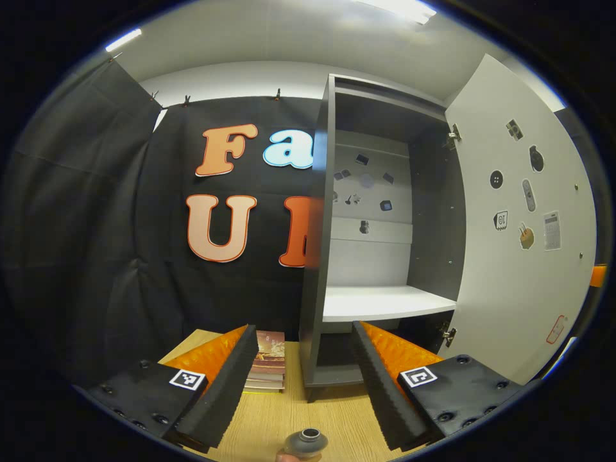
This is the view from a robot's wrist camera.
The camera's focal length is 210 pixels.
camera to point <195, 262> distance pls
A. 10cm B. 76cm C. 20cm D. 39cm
B
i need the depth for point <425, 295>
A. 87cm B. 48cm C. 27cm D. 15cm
B
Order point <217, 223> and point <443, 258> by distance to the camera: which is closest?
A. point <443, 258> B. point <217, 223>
A
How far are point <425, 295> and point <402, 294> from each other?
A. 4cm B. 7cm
B
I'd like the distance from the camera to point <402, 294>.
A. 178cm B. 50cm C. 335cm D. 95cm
B
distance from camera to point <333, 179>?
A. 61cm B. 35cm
B
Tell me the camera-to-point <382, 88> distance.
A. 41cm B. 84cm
A
